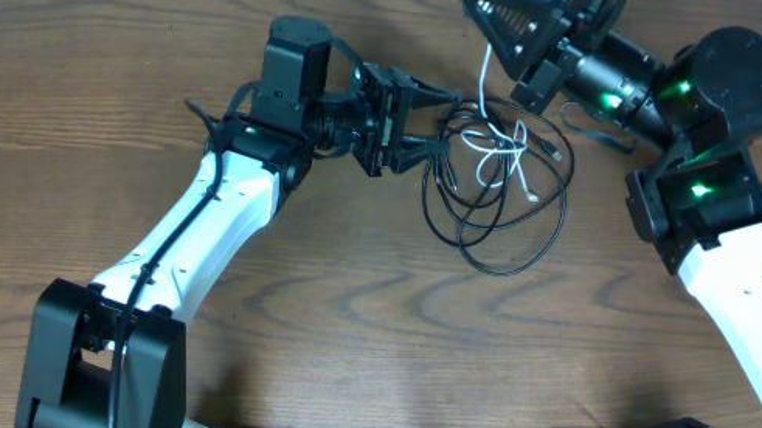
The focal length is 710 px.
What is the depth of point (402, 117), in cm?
68.6
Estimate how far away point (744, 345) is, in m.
0.473
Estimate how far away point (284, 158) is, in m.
0.589
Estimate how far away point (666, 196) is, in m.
0.504
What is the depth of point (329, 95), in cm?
68.6
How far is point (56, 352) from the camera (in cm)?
44.0
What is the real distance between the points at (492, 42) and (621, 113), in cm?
11.2
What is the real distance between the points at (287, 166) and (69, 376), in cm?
23.8
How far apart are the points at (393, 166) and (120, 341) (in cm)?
34.3
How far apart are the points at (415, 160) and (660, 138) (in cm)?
26.2
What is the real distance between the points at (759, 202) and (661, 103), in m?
0.099
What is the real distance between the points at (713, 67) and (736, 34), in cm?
2.7
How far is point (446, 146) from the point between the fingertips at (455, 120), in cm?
2.9
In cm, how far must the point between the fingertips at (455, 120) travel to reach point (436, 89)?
4.2
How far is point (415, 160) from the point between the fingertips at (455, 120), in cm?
6.6
